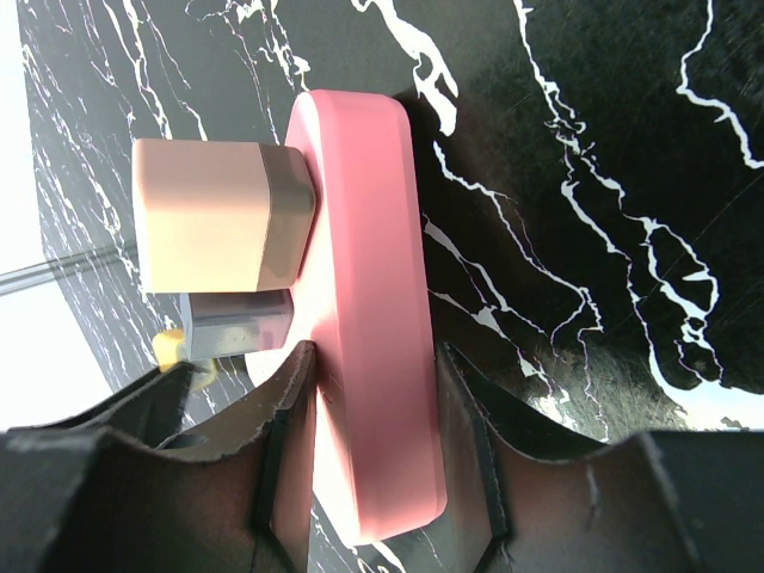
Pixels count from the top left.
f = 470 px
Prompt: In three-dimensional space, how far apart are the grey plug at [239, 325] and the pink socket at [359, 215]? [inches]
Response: 2.4 in or so.

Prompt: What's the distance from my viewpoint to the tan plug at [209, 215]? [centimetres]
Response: That's 11.7 cm.

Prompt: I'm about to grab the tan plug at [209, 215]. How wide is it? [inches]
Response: 1.7 in, roughly.

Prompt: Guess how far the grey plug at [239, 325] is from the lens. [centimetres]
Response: I'd estimate 15.5 cm.

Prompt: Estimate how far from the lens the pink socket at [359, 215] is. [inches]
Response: 5.0 in, roughly.

